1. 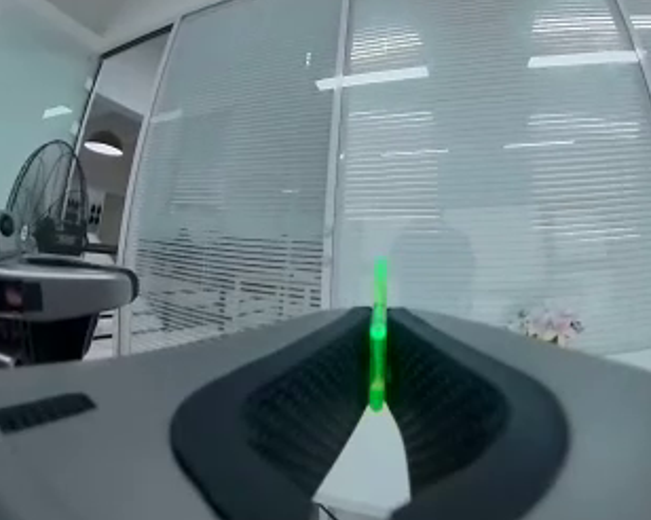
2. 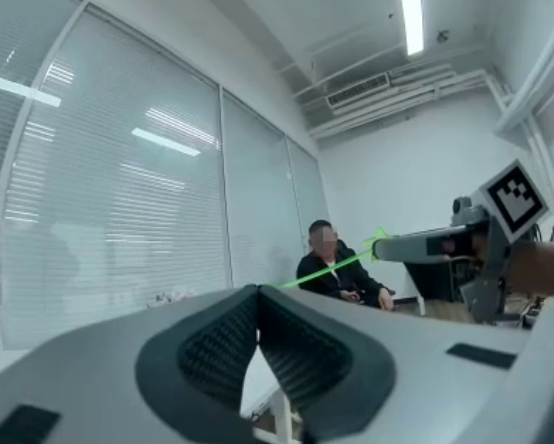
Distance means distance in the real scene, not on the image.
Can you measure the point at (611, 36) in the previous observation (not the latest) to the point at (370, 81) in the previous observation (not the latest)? ~886 millimetres
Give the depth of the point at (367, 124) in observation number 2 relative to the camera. ~3055 millimetres
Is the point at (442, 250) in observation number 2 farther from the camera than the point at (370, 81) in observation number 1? no
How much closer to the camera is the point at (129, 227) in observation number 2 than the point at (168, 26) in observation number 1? 716 millimetres
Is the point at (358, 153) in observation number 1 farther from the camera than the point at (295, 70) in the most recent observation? no
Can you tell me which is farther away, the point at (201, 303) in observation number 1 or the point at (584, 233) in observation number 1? the point at (201, 303) in observation number 1
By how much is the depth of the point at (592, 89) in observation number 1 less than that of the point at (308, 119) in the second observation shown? 2477 millimetres
